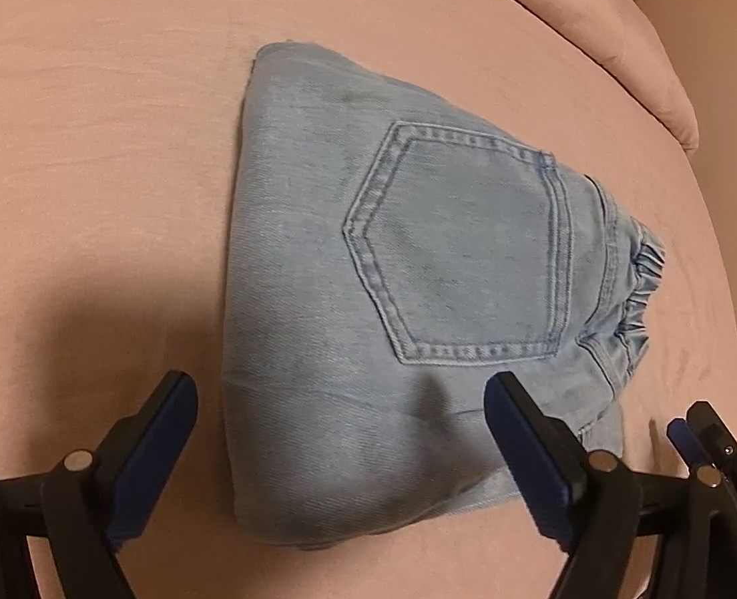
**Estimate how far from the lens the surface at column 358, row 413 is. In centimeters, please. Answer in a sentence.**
The camera sees the surface at column 358, row 413 at a depth of 13.3 centimeters.

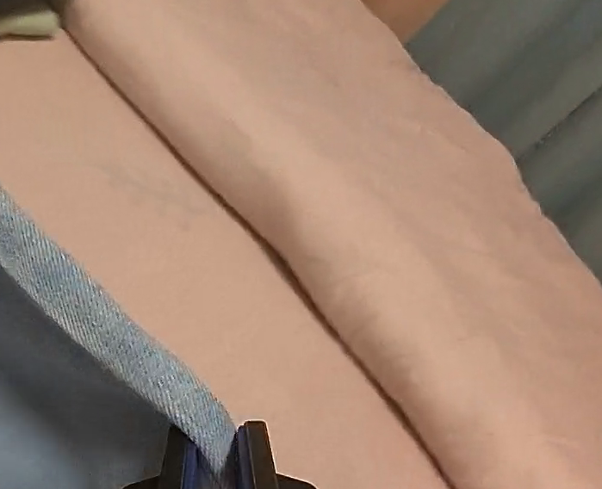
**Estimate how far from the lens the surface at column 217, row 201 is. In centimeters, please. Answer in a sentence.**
The camera sees the surface at column 217, row 201 at a depth of 44.1 centimeters.

